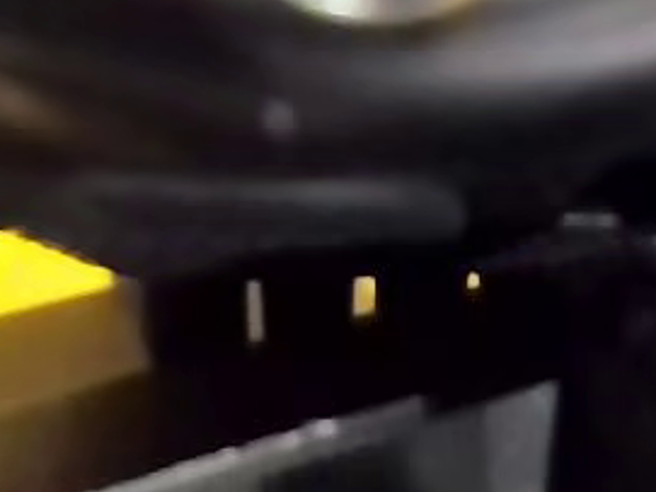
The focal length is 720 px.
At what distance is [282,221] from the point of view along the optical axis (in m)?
0.07

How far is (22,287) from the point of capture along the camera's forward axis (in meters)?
0.11

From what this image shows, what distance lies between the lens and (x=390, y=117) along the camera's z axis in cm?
5.3

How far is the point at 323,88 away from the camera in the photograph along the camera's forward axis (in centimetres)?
5.1

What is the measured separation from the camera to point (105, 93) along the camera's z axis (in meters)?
0.05

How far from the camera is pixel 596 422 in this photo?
6.9 cm

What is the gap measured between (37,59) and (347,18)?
0.02m

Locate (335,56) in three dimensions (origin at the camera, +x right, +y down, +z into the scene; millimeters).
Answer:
(1, -12, 49)

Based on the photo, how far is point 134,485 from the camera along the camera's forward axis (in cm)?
6.0

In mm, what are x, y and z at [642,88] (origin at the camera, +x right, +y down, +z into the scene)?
(22, -11, 52)

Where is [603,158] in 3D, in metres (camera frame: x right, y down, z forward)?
(0.022, -0.007, 0.059)

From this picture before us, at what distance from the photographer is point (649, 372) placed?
61mm

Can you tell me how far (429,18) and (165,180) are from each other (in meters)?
0.02

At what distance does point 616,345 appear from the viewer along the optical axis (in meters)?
0.07
